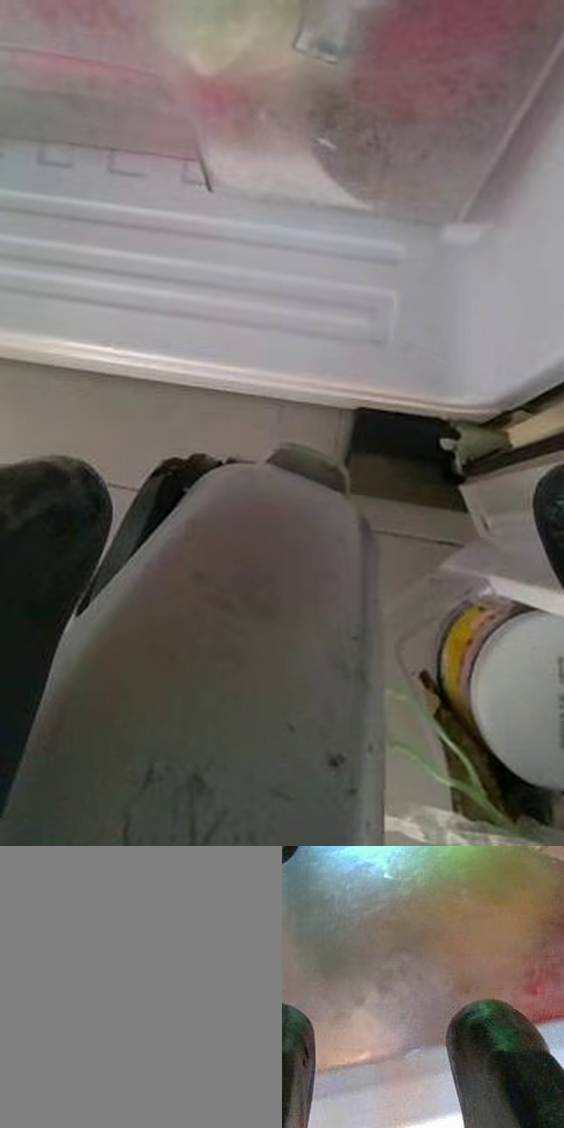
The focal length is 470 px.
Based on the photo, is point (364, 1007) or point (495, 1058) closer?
point (495, 1058)

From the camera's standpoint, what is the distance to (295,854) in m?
0.34

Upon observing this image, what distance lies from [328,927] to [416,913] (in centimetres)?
5.2

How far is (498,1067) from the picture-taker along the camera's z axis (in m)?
0.08

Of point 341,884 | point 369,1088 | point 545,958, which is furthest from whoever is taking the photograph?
point 341,884

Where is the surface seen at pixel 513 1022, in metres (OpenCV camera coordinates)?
(0.018, 0.007, 0.100)

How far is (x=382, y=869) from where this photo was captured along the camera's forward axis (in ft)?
1.05

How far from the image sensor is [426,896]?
0.959ft

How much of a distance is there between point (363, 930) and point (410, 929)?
0.03 metres

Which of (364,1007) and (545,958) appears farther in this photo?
(545,958)

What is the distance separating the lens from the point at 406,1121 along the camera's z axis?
155mm

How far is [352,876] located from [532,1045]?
0.812 feet

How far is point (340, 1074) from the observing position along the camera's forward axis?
0.17m

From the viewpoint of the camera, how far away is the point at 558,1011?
20.9 centimetres

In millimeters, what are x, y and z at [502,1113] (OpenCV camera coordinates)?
(12, 20, 74)

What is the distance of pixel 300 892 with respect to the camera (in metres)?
0.29

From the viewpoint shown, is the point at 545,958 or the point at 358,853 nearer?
the point at 545,958

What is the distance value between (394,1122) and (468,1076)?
0.224 ft

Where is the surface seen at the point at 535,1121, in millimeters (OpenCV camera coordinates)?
(15, 19, 67)

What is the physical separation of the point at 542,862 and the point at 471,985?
0.480 feet

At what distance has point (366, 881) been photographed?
12.10 inches

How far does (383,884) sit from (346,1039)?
5.71 inches

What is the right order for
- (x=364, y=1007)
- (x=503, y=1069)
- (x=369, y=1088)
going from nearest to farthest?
(x=503, y=1069) < (x=369, y=1088) < (x=364, y=1007)
